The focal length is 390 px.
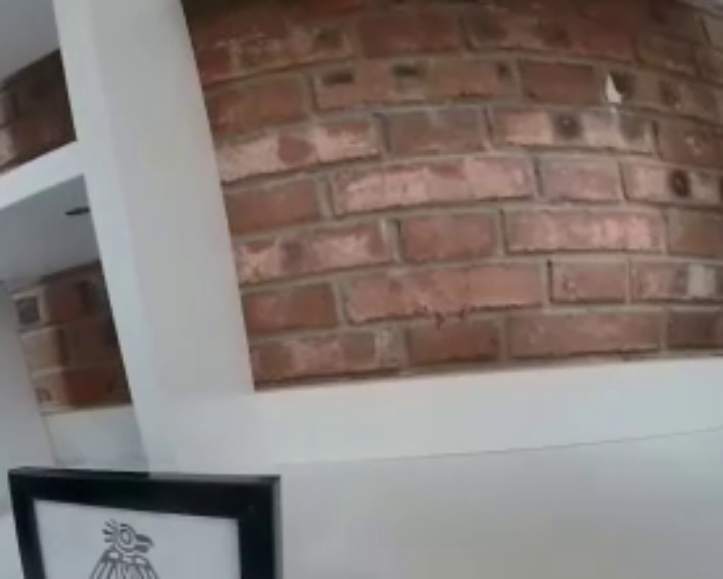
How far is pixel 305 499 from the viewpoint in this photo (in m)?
0.313

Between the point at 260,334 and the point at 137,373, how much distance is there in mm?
321

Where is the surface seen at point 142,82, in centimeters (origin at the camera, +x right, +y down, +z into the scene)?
(-10.6, -12.2, 19.7)

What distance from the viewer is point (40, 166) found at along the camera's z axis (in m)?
0.137

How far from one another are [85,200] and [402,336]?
14.78 inches

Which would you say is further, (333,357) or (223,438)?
(333,357)

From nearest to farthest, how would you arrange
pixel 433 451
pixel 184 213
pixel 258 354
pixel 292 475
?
pixel 184 213 < pixel 292 475 < pixel 433 451 < pixel 258 354

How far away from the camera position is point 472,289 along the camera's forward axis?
49.6cm

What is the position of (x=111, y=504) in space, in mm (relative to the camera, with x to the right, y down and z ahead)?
(-105, 93, 132)

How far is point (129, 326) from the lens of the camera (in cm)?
14.2

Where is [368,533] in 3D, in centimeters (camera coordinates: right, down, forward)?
(1.7, 17.4, 26.6)

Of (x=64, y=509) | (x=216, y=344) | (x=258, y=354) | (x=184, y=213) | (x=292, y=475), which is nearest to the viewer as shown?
(x=64, y=509)

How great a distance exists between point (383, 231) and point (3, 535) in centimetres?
49.9

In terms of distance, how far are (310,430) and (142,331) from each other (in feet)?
0.910

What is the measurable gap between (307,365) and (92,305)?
28.8 centimetres

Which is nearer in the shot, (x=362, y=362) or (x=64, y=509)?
(x=64, y=509)

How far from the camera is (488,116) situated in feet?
1.627

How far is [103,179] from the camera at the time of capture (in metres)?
0.140

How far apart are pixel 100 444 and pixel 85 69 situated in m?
0.393

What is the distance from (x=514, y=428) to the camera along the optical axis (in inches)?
16.32

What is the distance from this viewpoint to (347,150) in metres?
0.473

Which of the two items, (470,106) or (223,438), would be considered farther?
(470,106)

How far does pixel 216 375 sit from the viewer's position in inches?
9.49
